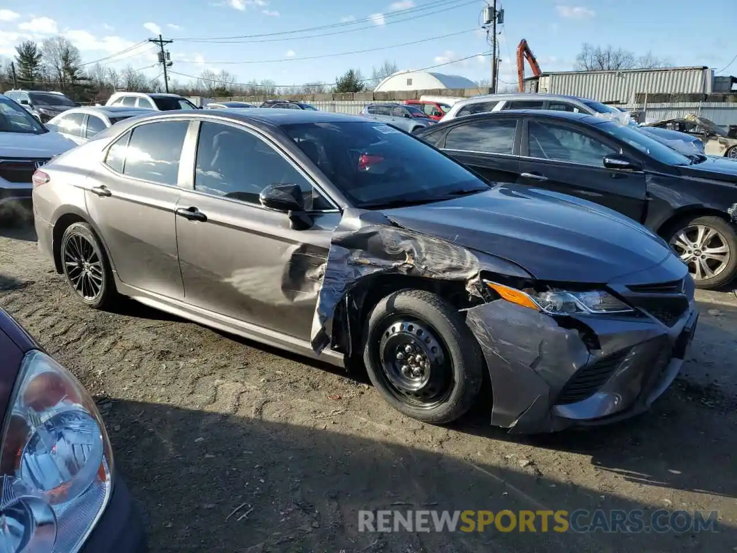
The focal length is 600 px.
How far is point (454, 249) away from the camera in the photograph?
2.96 m

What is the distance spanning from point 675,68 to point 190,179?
134 feet

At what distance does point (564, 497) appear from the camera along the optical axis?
2682mm

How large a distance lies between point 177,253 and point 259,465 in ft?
5.62

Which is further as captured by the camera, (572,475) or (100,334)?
(100,334)

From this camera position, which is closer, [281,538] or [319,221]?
[281,538]

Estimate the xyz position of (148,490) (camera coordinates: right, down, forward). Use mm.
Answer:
(-1003, 976, 2721)

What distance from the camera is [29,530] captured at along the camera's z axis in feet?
4.23

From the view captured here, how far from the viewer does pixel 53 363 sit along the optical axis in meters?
1.57

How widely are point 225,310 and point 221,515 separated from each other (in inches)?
61.6

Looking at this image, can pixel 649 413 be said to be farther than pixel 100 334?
No

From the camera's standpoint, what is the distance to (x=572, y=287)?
2.77m

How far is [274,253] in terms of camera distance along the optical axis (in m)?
3.49

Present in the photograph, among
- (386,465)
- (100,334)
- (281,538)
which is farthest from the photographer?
(100,334)

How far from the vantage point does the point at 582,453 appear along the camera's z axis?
9.89ft

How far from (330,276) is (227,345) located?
1420mm

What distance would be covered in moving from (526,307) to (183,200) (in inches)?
93.7

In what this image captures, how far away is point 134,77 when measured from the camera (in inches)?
3127

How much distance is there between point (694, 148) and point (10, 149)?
9.72 metres

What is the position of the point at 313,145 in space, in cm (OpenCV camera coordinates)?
(-34, -82, 373)

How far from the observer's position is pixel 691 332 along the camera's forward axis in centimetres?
318

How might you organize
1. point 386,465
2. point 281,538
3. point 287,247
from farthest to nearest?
point 287,247, point 386,465, point 281,538

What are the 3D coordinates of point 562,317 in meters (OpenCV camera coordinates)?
(0.88, 0.18, 2.71)
